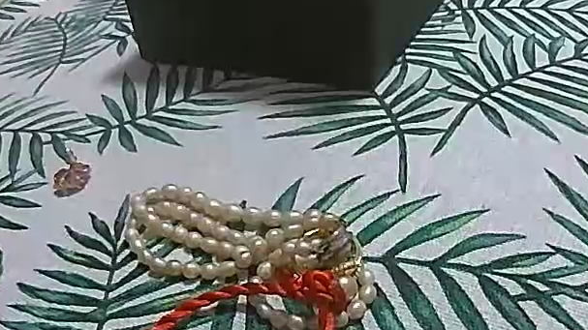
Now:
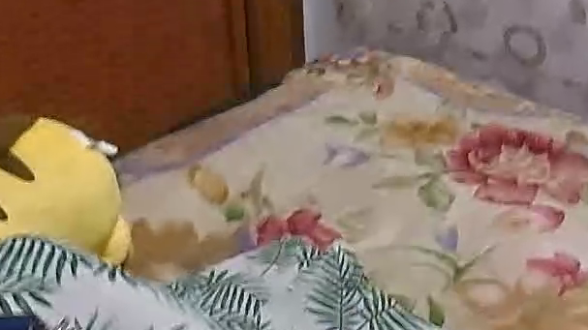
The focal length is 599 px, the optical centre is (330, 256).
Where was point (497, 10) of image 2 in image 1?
out of view
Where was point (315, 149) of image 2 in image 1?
out of view
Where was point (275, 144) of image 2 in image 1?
out of view
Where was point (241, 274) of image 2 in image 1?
hidden
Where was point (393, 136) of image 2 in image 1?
out of view
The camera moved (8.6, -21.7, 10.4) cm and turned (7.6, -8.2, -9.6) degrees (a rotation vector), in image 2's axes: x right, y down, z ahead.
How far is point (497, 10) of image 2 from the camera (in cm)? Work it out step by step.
Match in image 1: out of view, so can't triangulate
Depth by eye ≈ 182.3 cm
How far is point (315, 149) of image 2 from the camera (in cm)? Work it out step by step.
Match in image 1: out of view, so can't triangulate
Depth by eye ≈ 105.5 cm
